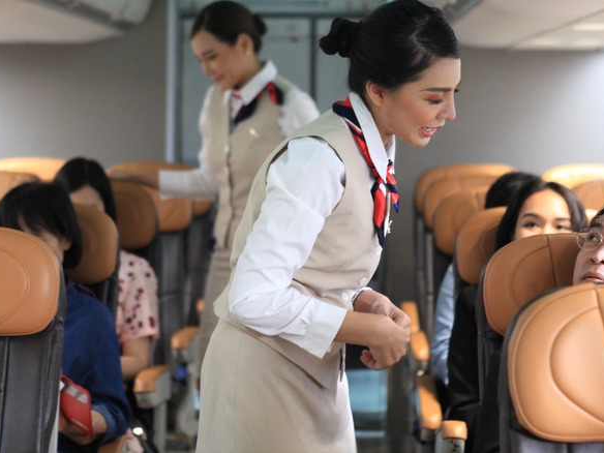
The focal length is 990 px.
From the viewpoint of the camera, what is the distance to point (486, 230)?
10.4 feet

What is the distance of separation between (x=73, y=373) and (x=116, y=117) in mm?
5230

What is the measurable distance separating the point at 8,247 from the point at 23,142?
19.4 feet

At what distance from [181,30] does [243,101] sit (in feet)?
13.9

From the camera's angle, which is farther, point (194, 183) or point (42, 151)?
point (42, 151)

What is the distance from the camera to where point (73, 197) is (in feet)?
12.7

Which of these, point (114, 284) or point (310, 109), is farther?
point (310, 109)

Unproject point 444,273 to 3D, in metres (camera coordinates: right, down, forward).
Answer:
(0.62, 0.21, 4.29)

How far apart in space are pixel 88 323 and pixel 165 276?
6.43 ft

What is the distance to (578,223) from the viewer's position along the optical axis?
126 inches

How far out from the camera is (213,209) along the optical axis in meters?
6.80

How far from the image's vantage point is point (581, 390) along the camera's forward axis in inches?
67.4

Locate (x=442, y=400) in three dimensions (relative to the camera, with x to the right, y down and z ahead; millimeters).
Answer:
(520, 647, 3650)

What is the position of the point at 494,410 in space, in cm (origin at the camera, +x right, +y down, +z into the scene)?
(46, 44, 235)

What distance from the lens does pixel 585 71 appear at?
290 inches

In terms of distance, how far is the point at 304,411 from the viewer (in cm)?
207

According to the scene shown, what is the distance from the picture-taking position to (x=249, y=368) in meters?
2.02

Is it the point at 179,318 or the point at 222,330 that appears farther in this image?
the point at 179,318

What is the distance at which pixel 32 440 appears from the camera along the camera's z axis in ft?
7.60

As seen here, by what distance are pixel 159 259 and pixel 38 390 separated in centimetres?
187

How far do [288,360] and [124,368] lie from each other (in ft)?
5.59

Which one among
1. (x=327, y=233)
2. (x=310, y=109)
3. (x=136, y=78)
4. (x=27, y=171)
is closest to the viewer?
(x=327, y=233)

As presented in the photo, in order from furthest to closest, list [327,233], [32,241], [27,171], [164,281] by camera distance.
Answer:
[27,171]
[164,281]
[32,241]
[327,233]
